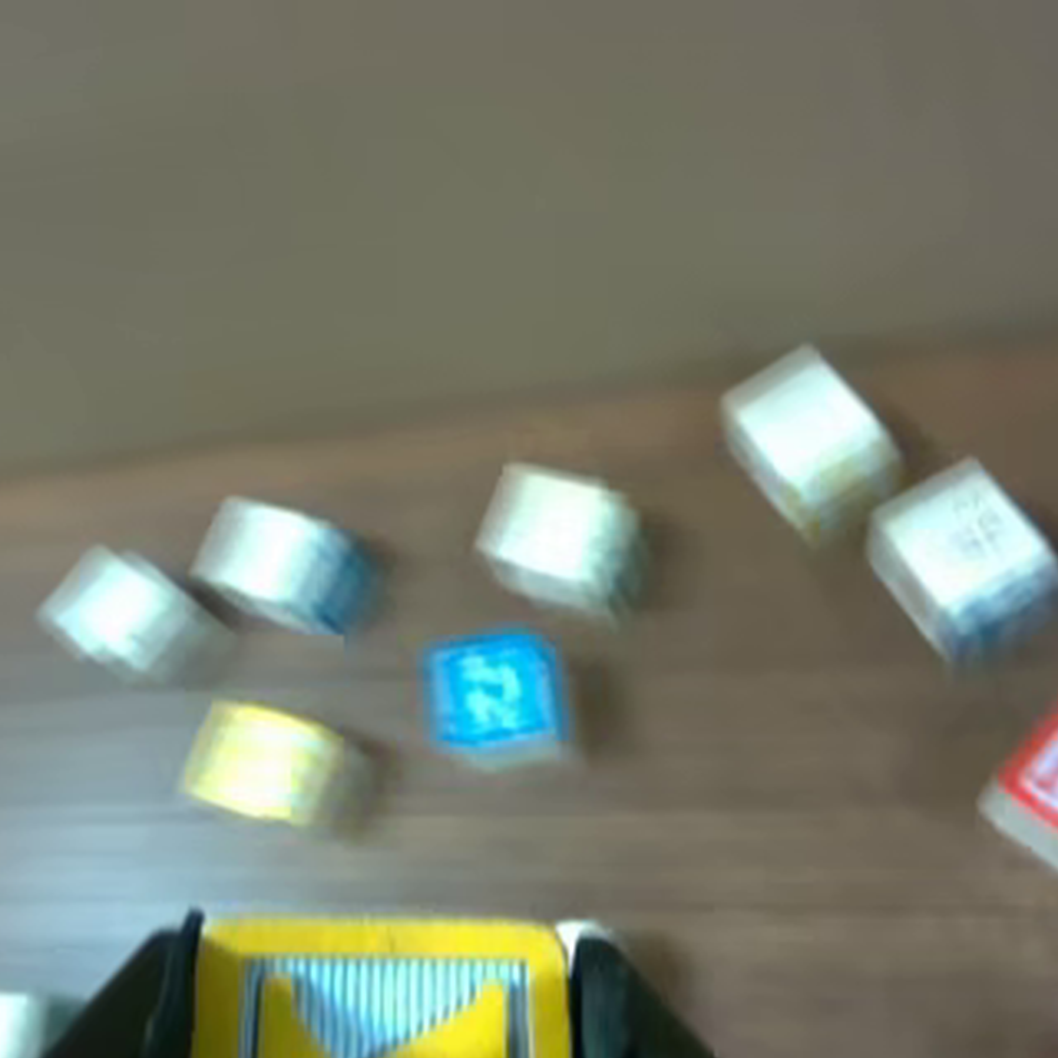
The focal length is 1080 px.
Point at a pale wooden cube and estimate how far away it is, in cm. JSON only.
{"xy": [967, 563], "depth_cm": 28.3}
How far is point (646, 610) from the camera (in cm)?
34.1
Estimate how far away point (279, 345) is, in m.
0.366
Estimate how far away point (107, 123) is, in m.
0.279
